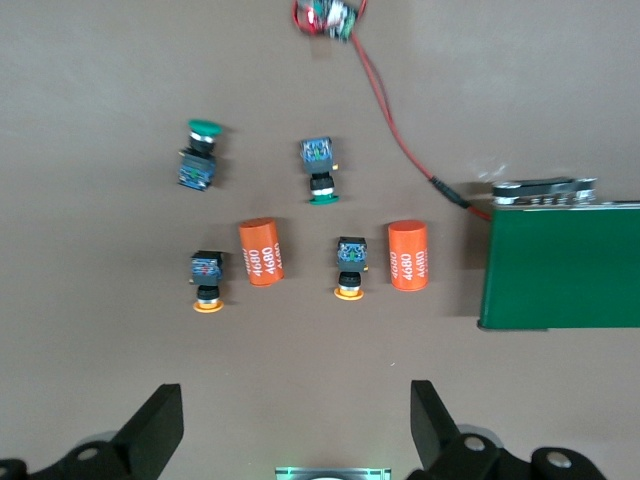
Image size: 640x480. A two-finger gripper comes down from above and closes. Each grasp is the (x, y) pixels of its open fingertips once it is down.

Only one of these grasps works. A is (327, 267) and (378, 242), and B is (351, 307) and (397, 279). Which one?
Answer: A

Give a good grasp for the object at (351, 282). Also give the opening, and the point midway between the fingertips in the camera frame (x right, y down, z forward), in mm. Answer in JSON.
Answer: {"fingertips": [[329, 263], [372, 266]], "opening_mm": 56, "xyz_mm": [37, 27, 516]}

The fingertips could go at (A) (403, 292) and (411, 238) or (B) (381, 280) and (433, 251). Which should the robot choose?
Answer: B

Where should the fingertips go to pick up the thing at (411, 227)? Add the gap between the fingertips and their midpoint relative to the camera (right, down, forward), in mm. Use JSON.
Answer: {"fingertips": [[381, 255], [432, 250]], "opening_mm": 65, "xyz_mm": [108, 11, 500]}

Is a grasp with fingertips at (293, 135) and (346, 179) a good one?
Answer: Yes

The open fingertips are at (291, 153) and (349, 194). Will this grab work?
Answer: Yes

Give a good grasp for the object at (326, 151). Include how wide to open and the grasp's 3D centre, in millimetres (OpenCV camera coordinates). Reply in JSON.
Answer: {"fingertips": [[299, 172], [345, 166]], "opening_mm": 57, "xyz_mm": [-1, -92, 475]}

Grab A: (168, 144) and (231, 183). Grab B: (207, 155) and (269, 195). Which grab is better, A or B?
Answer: A

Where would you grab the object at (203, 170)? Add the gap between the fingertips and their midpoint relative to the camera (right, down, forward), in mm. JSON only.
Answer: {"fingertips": [[177, 147], [226, 161]], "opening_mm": 62, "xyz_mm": [-149, -110, 474]}

